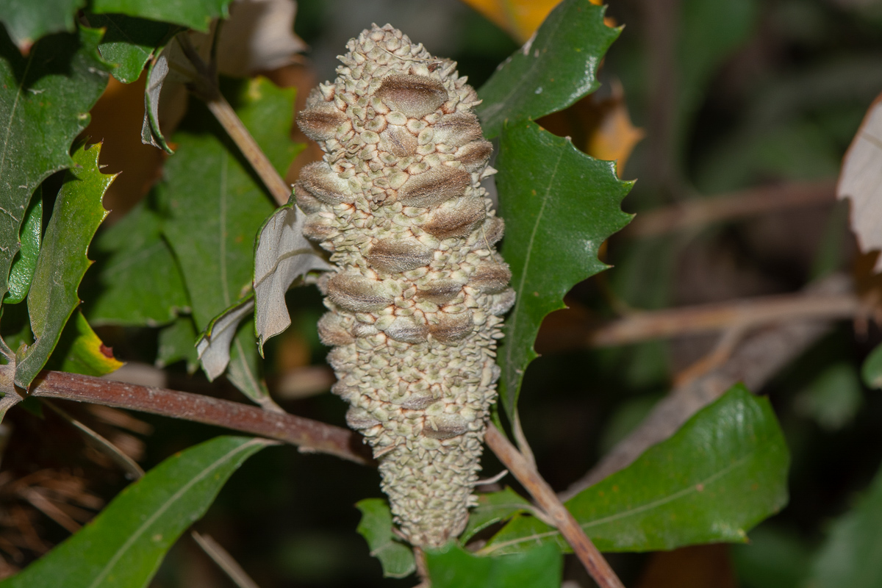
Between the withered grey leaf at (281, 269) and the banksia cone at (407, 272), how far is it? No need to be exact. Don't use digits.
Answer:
twenty-three millimetres
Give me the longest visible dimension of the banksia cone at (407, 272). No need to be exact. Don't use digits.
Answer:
ninety millimetres
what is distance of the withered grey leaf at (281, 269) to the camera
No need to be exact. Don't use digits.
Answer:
one hundred ninety-four millimetres
